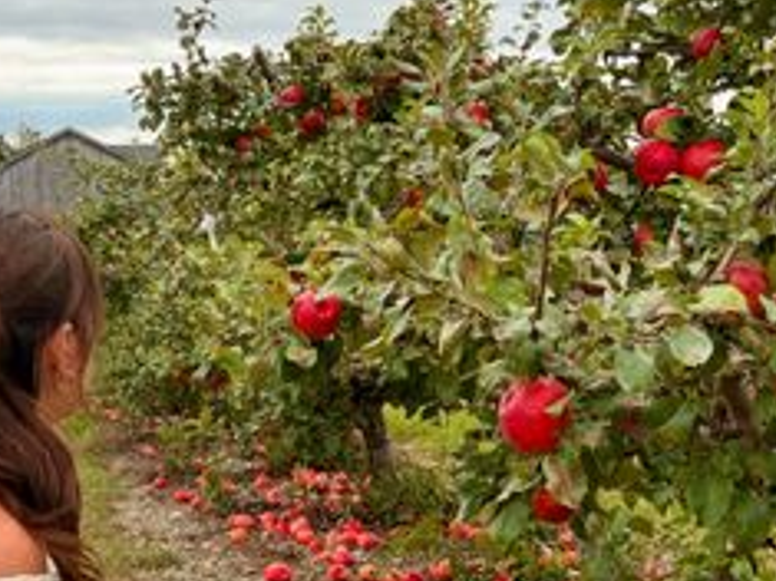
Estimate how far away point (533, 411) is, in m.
2.357
